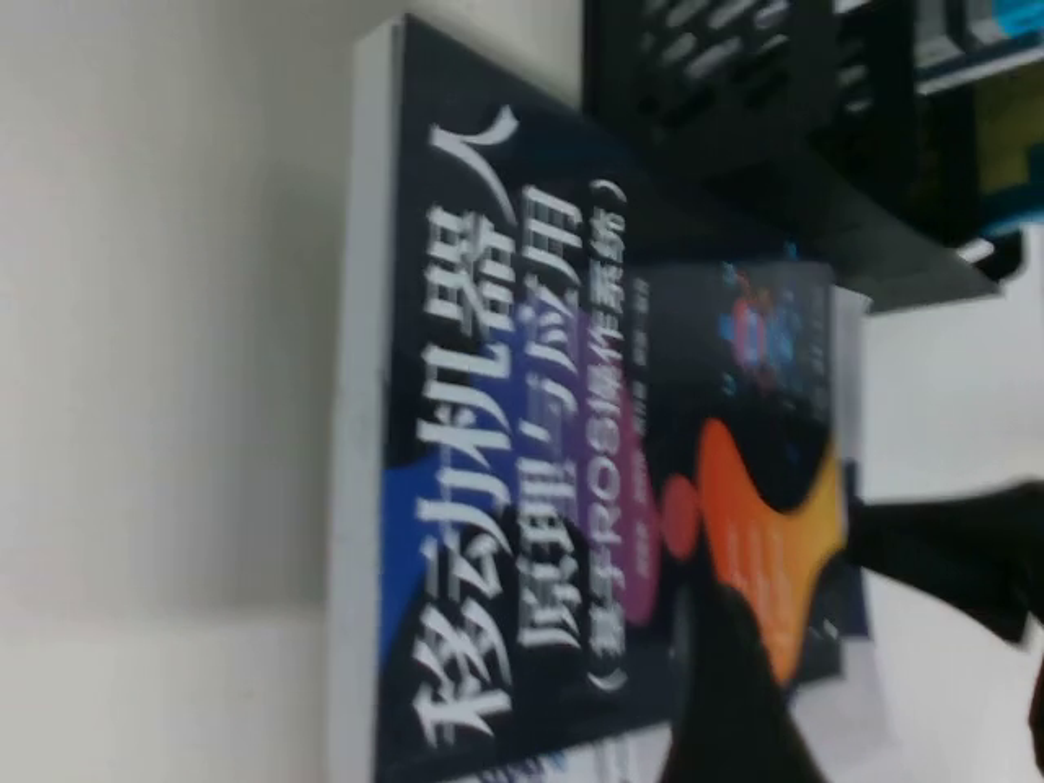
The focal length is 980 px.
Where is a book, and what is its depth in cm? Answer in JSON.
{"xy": [584, 359], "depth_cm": 26.1}
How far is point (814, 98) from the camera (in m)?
0.311
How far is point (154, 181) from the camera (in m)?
0.255
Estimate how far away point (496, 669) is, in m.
0.221
